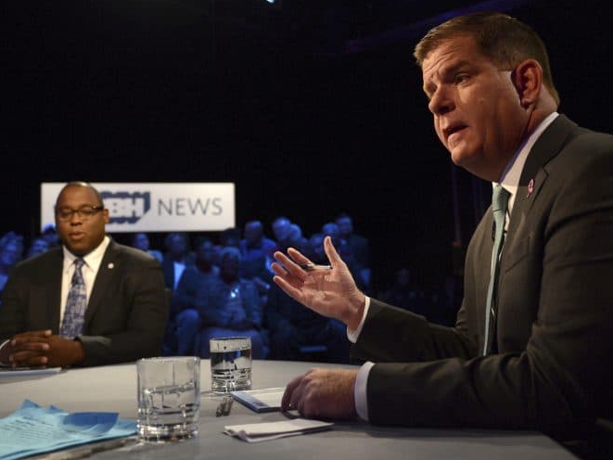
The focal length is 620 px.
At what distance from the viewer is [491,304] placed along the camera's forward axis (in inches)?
50.8

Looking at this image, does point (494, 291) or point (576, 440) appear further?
point (494, 291)

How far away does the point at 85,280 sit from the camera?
9.15 feet

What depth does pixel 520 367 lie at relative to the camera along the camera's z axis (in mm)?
980

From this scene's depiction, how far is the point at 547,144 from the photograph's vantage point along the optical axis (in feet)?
4.14

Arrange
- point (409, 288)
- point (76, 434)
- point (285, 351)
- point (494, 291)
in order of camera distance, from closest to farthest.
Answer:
point (76, 434), point (494, 291), point (285, 351), point (409, 288)

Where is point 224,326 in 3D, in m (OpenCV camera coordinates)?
(-0.66, 0.79, 5.08)

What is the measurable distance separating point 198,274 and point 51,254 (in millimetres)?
2696

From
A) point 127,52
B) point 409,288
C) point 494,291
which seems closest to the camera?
point 494,291

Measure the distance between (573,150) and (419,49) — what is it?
53 centimetres

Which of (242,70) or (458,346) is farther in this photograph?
(242,70)

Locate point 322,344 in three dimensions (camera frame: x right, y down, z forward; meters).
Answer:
(0.12, 0.90, 4.92)

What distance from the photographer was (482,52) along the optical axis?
138 centimetres

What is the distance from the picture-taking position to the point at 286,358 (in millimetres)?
4922

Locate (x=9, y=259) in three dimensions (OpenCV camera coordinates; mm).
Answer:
(-2959, 289, 6202)

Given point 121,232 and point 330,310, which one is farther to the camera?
point 121,232

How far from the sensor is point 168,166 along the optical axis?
8713mm

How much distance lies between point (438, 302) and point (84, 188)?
16.9 feet

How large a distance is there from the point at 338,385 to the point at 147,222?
7.72 meters

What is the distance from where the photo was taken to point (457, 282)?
7041mm

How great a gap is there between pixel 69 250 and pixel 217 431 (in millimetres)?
2042

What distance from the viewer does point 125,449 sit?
0.92 metres

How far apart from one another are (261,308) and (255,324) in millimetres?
325
